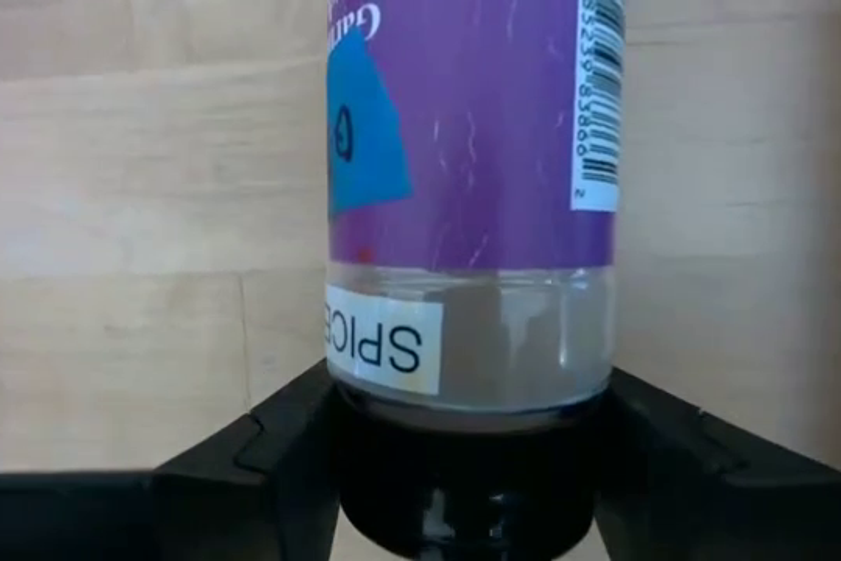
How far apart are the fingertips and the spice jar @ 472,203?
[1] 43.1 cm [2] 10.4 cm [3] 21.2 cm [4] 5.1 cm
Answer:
4
